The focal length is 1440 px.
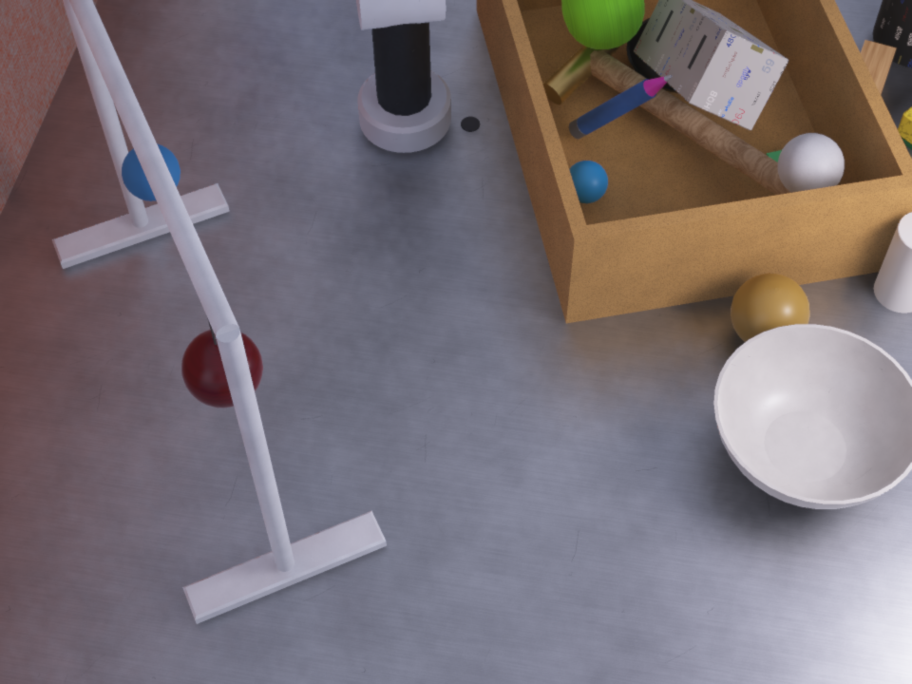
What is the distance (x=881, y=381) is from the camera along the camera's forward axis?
1189 millimetres

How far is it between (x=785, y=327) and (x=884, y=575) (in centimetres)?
21.5

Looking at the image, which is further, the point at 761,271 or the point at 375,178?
the point at 375,178

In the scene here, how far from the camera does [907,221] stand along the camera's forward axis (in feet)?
4.00

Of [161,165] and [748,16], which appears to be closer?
[161,165]

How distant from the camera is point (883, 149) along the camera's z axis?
4.065 ft

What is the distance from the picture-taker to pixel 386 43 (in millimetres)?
1288

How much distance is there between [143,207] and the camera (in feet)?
4.28

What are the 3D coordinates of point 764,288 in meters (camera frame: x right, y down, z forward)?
(0.260, -0.045, 1.211)

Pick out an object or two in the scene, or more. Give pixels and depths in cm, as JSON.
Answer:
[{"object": "marker", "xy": [617, 106], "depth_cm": 132.7}, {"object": "ball", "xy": [589, 180], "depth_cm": 131.2}]

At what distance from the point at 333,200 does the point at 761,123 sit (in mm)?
421

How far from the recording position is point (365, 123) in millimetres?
1371

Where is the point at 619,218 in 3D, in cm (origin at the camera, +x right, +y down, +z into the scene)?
(15.2, -11.5, 133.3)

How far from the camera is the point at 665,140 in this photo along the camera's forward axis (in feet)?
4.54

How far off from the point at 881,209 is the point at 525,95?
1.061ft

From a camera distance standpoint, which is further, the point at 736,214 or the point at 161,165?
the point at 736,214

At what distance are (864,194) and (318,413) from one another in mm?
493

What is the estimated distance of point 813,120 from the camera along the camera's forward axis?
1387 millimetres
